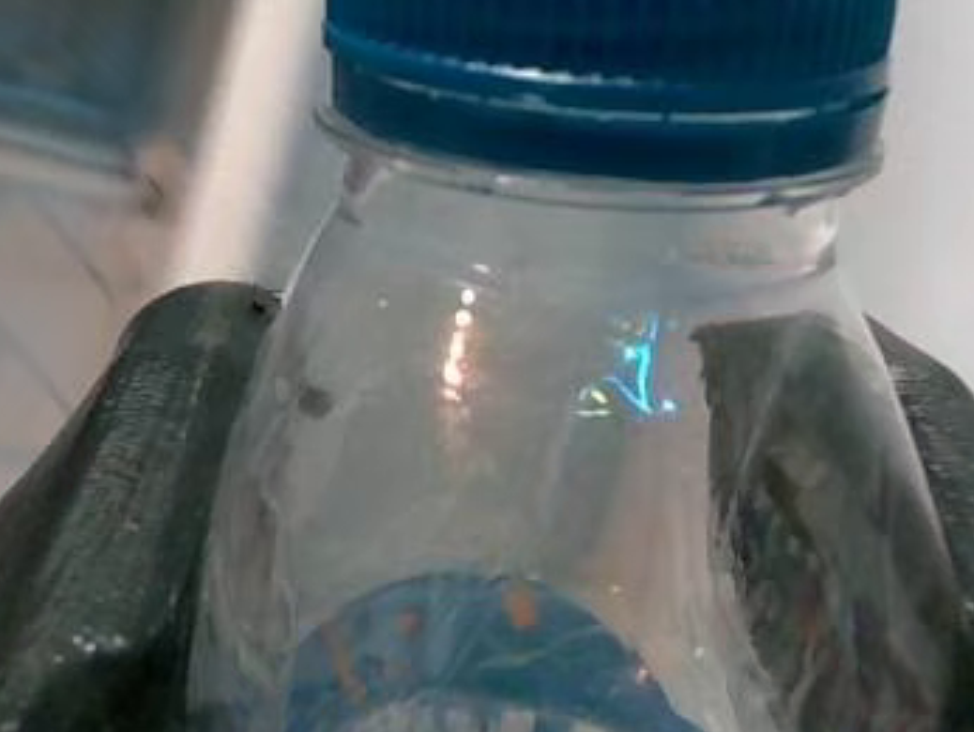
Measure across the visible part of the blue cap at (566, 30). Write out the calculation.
Physical size ≈ 3.3 cm
Edges: (328, 17), (887, 48)
Apparent size = √((887 - 328)² + (48 - 17)²) = 560 px
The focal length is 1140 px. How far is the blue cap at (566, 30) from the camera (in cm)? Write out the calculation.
Depth = focal length × physical size / apparent size = 1140 × 3.3 / 560 = 6.7 cm
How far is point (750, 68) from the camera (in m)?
0.062
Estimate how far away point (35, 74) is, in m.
0.482
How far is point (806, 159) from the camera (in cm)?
6.5
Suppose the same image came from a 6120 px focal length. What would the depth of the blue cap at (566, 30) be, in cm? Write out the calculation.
Depth = focal length × physical size / apparent size = 6120 × 3.3 / 560 = 36.1 cm
